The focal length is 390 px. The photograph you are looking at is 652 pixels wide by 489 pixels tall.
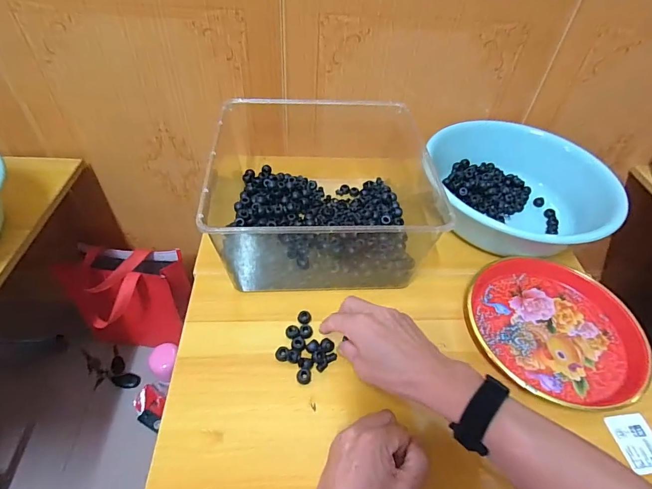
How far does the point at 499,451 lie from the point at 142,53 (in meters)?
0.682

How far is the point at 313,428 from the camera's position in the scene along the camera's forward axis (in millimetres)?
427

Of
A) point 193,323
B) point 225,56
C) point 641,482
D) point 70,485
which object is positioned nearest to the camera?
point 641,482

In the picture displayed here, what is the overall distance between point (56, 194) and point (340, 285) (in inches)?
19.79

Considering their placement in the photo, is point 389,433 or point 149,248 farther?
point 149,248

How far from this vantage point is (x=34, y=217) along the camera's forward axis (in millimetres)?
609

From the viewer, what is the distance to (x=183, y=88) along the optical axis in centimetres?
63.4

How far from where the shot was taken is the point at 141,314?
0.886 m

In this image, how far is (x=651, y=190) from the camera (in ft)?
2.460

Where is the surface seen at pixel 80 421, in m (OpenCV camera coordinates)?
(-0.552, 0.397, 0.866)

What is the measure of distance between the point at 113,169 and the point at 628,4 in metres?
0.886

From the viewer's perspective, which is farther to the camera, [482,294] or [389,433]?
[482,294]

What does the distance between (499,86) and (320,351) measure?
525mm

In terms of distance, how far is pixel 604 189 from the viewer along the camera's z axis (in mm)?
585

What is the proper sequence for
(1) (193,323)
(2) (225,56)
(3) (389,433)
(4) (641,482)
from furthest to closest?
(2) (225,56), (1) (193,323), (3) (389,433), (4) (641,482)

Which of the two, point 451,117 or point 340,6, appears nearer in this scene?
point 340,6

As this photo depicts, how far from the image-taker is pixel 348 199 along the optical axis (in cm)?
66.2

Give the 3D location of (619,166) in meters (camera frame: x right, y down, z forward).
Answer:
(0.587, -0.156, 0.770)

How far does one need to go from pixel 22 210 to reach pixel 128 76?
26.7cm

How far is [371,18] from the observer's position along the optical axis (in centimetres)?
56.3

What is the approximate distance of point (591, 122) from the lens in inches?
27.46

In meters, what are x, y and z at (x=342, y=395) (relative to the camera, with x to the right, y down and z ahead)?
(0.020, 0.177, 0.450)

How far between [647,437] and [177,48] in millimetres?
791
